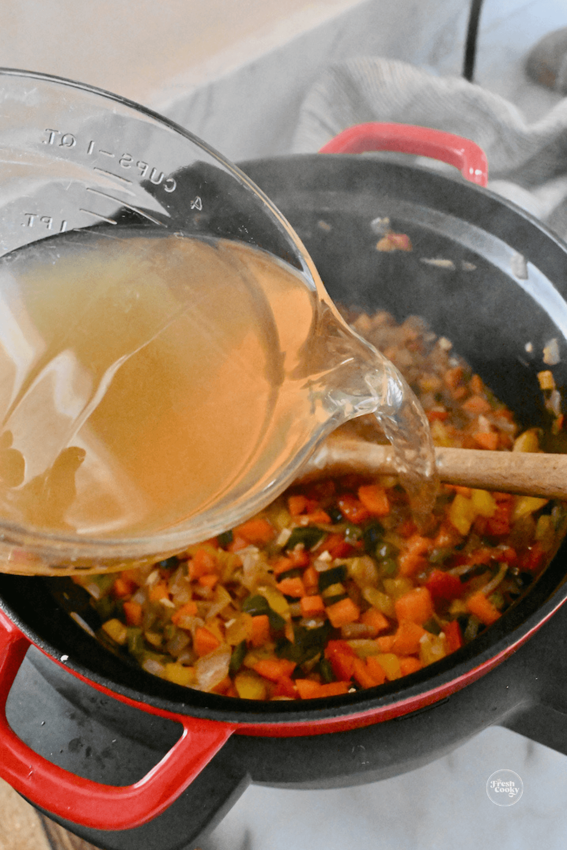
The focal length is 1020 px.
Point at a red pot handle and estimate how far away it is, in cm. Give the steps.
Location: (414, 145)
Opposite edges: (339, 133), (485, 159)
Apparent span = √((485 − 339)² + (159 − 133)²) = 148 px
Real span ≈ 8.5 cm
Distance = focal length × real span / apparent span = 1020 × 8.5 / 148 = 58.6 cm
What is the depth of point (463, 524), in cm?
54.8
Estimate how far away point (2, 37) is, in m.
0.55
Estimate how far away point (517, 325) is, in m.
0.57
